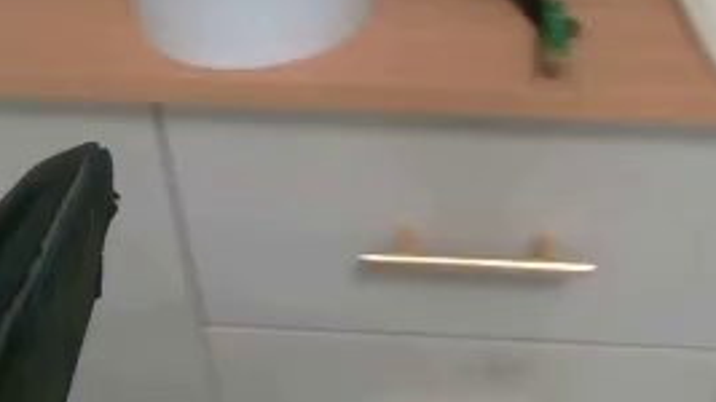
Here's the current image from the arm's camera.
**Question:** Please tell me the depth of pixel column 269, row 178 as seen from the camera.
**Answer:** 0.568 m from the camera.

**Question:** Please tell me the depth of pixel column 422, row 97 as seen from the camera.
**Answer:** 0.498 m from the camera.

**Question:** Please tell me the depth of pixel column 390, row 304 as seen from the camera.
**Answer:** 0.653 m from the camera.

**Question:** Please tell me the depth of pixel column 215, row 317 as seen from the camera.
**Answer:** 0.676 m from the camera.

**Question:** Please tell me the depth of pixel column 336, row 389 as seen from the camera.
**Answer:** 0.737 m from the camera.

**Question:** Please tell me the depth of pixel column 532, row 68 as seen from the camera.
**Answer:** 0.499 m from the camera.

